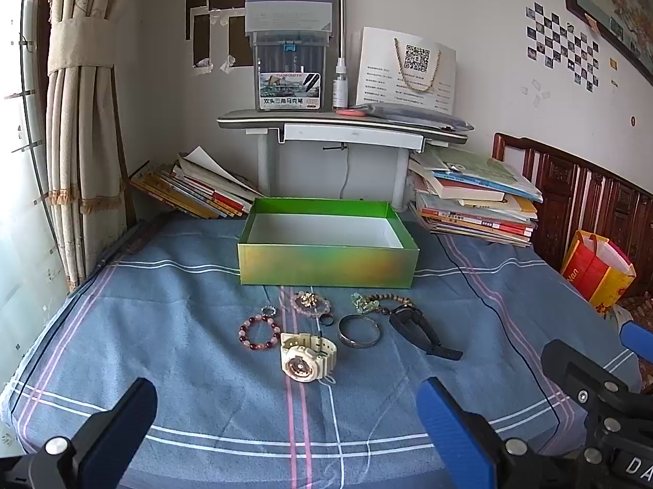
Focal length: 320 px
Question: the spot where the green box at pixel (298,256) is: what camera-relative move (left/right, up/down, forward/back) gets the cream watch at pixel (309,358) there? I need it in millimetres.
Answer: left by 6, up by 121, forward by 138

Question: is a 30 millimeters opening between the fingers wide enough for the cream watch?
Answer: no

